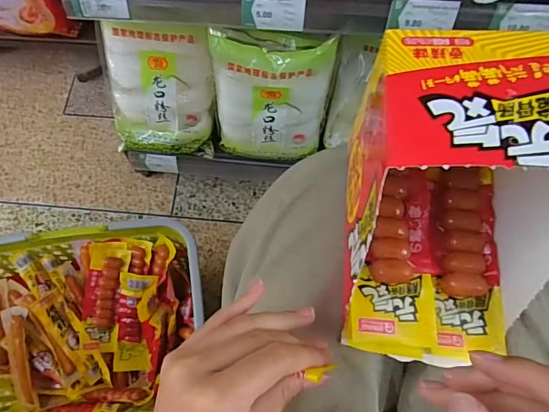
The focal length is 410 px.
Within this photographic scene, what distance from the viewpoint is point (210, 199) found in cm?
88.8

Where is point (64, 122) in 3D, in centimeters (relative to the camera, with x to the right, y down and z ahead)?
(-49.8, -19.6, 94.5)

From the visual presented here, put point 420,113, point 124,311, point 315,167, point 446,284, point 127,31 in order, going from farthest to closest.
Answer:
point 124,311
point 127,31
point 315,167
point 446,284
point 420,113

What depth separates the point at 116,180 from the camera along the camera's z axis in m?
0.893

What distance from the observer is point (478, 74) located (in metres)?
0.231

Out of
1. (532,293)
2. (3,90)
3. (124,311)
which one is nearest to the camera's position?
(532,293)

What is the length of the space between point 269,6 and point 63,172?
0.642m

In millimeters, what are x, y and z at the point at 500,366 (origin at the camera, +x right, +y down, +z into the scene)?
(93, 67, 178)

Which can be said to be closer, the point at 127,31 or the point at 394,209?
the point at 394,209

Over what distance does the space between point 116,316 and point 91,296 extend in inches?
2.10

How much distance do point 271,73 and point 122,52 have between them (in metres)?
0.232

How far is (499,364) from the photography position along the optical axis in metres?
0.178

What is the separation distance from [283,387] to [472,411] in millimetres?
88

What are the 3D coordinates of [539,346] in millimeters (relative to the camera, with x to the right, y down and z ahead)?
(196, 105, 322)

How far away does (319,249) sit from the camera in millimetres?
349

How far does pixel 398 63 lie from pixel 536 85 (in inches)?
2.73

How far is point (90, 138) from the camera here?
928mm

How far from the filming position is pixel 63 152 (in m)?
0.915

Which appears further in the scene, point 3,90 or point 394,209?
point 3,90

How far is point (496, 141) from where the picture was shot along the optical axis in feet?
0.700

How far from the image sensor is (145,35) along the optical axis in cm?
57.6

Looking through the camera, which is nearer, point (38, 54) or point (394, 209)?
point (394, 209)

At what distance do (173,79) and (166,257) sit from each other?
27.5 centimetres
